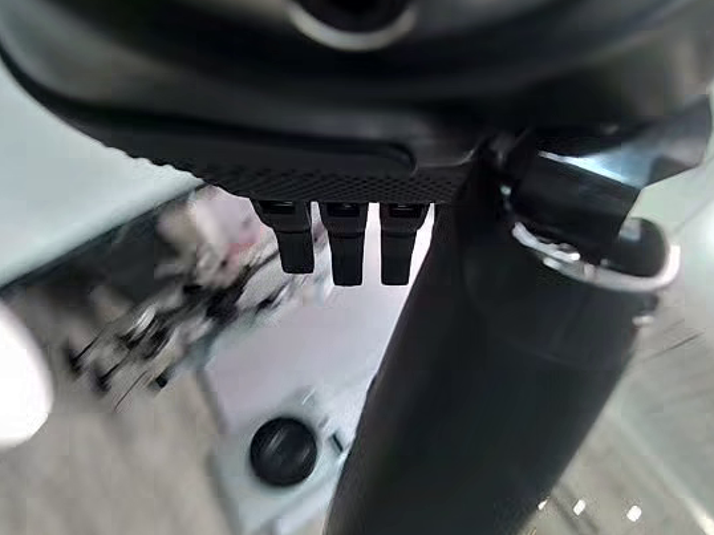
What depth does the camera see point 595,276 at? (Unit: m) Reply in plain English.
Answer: Point 595,276 appears at a camera distance of 0.063 m.
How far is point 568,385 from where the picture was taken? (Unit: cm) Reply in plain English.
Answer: From where the picture was taken, point 568,385 is about 6.8 cm away.
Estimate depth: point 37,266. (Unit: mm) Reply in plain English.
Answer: From the lens, point 37,266 is about 218 mm away.
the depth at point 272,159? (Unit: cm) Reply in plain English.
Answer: Looking through the camera, point 272,159 is about 6.7 cm away.
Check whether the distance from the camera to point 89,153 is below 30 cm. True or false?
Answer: true
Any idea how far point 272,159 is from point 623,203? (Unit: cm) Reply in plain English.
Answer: From point 272,159 to point 623,203 it is 5.7 cm.
